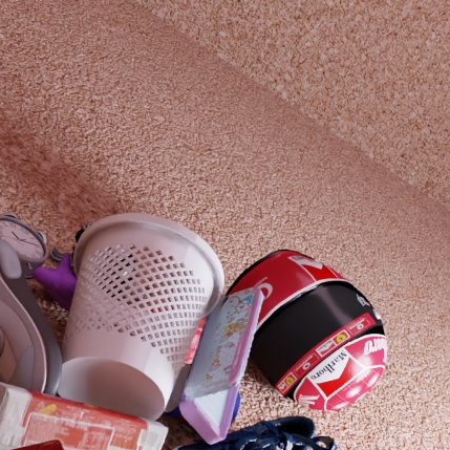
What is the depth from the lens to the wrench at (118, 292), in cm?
134.7
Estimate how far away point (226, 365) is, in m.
1.161
